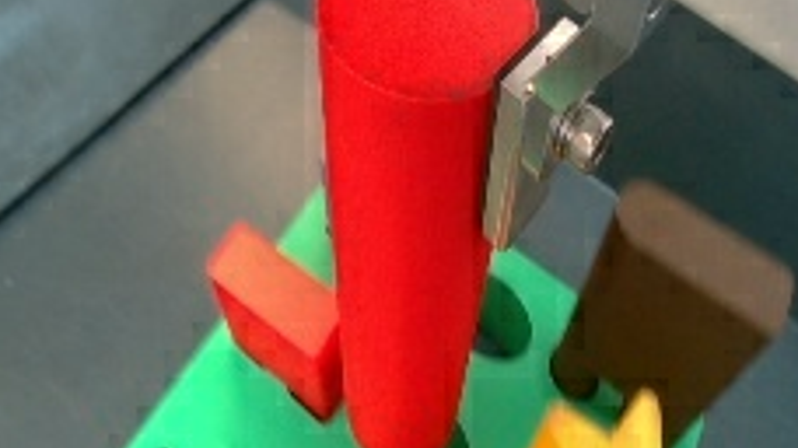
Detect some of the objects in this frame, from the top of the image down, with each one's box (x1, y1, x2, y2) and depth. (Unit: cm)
- brown block: [553, 182, 794, 448], 20.1 cm
- red rectangular block: [206, 224, 343, 420], 23.7 cm

